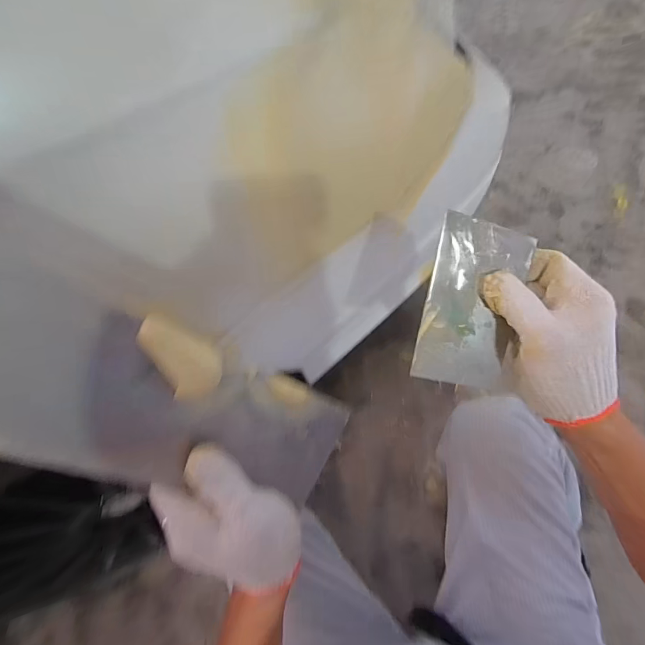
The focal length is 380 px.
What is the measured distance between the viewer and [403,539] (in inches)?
33.63

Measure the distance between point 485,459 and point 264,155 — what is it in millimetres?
467

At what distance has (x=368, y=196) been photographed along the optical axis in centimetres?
45.7

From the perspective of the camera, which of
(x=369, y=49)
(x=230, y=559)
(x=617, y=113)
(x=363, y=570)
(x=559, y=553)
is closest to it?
(x=230, y=559)

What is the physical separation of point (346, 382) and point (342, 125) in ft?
2.441

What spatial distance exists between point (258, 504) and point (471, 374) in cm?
20.0

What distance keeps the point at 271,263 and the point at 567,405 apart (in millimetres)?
297

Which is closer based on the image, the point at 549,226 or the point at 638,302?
the point at 638,302

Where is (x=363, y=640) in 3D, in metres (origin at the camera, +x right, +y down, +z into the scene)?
(0.056, 0.436, 0.516)

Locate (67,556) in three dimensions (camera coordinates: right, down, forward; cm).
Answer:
(-41.9, 38.5, 61.9)

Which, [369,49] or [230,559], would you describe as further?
[369,49]

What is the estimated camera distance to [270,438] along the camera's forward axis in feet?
0.936

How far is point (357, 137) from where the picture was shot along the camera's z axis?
0.401m

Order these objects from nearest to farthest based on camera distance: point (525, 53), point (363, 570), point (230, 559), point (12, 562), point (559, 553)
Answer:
point (230, 559) < point (559, 553) < point (12, 562) < point (363, 570) < point (525, 53)

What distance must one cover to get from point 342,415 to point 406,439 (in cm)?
72.3

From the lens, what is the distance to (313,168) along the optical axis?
0.392 m

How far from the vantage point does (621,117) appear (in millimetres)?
1531

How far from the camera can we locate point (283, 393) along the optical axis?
28.0 centimetres

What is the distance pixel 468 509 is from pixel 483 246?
37.9 centimetres

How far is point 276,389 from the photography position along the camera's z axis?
27.7cm

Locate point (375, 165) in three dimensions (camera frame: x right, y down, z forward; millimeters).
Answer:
(61, -182, 437)

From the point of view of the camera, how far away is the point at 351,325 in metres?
0.763

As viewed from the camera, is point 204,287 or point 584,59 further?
point 584,59
